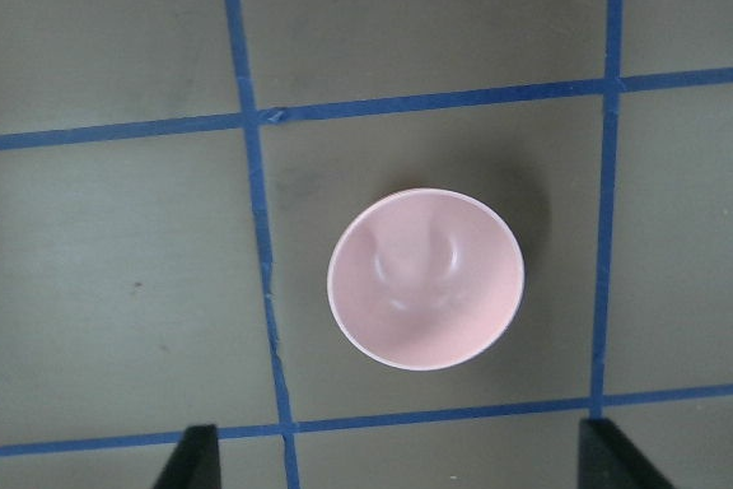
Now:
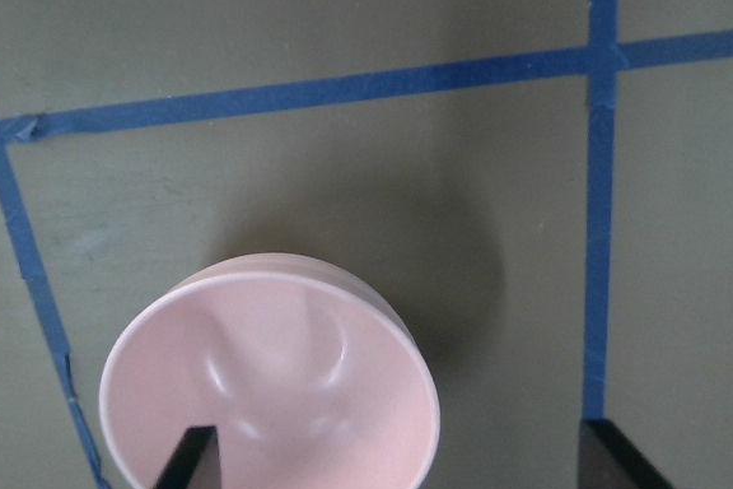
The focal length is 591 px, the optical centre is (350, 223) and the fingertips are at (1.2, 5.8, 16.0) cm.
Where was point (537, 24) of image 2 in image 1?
[576, 65]
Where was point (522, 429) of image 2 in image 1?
[556, 319]
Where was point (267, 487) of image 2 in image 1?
[410, 338]
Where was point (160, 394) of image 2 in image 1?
[350, 277]
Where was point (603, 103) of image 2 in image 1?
[612, 111]
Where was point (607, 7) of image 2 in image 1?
[615, 57]
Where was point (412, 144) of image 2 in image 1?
[500, 132]
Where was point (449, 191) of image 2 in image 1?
[519, 161]
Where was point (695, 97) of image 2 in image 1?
[663, 109]
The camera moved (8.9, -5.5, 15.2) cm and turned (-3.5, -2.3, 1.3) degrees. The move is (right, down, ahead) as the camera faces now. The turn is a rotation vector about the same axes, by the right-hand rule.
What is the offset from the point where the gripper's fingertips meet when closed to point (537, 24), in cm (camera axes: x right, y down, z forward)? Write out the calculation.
Match in image 1: (576, 65)
Lens distortion: small
With the camera's turn undone = (576, 65) rotated by (3.5, 2.3, -1.3) degrees = (604, 17)
Parallax in x = 604 - 537 = 67 px
Pixels from centre = 604 - 350 = 254 px
Depth = (focal length * move right - pixels from centre * move ahead) / parallax = (591 * 8.9 - 254 * 15.2) / 67 = (5259.9 - 3860.8) / 67 = 1399.1 / 67 = 20.9 cm
Right of the camera = (x - centre x) * depth / focal length = (537 - 350) * 20.9 / 591 = 6.6 cm
Down from the camera = (y - centre y) * depth / focal length = (24 - 223) * 20.9 / 591 = -7.0 cm
Offset = (right, down, depth) - fingertips = (6.6, -7.0, 20.9) - (1.2, 5.8, 16.0) = (5.4, -12.8, 4.9) cm
Would closing now pinch that exact spot? no
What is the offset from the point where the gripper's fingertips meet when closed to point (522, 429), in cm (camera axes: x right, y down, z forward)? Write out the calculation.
Match in image 1: (556, 319)
Lens distortion: small
With the camera's turn undone = (556, 319) rotated by (3.5, 2.3, -1.3) degrees = (583, 278)
Parallax in y = 278 - 429 = -151 px
Pixels from centre = 278 - 223 = 55 px
Depth = (focal length * move down - pixels from centre * move ahead) / parallax = (591 * (-5.5) - 55 * 15.2) / (-151) = (-3250.5 - 836) / (-151) = -4086.5 / (-151) = 27.1 cm
Right of the camera = (x - centre x) * depth / focal length = (522 - 350) * 27.1 / 591 = 7.9 cm
Down from the camera = (y - centre y) * depth / focal length = (429 - 223) * 27.1 / 591 = 9.4 cm
Offset = (right, down, depth) - fingertips = (7.9, 9.4, 27.1) - (1.2, 5.8, 16.0) = (6.7, 3.6, 11.1) cm
Would closing now pinch that exact spot? no
